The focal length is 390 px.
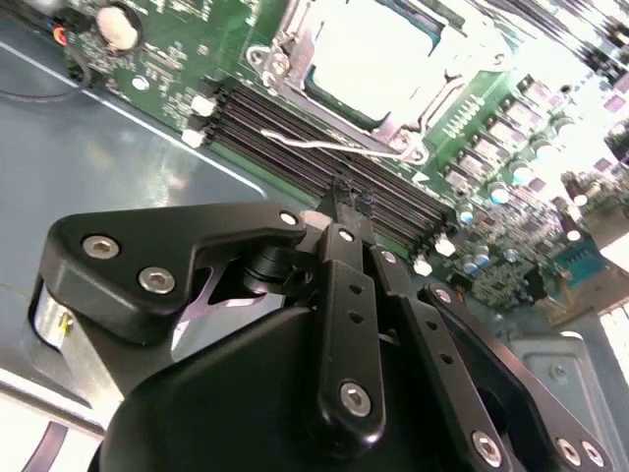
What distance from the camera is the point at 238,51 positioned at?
0.615 ft

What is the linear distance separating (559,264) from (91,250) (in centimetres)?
23.5

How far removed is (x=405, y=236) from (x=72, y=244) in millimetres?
190

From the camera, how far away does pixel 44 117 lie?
18.9 centimetres

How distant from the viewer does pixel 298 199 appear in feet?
0.766

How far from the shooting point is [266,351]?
0.237 ft

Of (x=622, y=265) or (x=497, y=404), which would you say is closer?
(x=497, y=404)

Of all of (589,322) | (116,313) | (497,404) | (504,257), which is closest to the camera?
(116,313)

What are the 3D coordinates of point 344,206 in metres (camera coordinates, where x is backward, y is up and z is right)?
(-0.146, 0.010, 0.012)

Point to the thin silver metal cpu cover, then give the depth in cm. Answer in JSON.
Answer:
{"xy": [388, 122], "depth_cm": 18.7}

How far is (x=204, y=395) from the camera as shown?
0.059m

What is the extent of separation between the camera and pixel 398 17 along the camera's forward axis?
0.157 m

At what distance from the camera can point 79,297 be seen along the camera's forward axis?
0.067 m

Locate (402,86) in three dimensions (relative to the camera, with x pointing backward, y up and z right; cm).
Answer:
(-17.4, 6.6, 4.0)

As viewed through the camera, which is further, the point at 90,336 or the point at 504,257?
the point at 504,257

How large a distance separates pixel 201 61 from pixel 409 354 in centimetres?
17.5

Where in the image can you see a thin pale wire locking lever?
(323, 146)

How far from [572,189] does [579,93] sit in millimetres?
46

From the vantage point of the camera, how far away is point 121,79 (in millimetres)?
211
